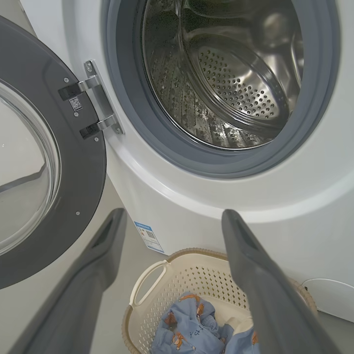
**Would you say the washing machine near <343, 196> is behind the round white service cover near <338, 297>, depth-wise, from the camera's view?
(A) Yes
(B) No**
B

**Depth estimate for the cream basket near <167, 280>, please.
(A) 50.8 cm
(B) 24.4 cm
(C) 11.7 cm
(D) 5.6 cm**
A

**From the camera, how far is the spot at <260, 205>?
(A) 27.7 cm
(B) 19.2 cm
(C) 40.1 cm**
C

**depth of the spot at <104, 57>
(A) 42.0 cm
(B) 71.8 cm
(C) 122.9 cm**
A

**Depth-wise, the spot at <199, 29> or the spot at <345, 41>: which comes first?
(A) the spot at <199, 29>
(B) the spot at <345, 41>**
B

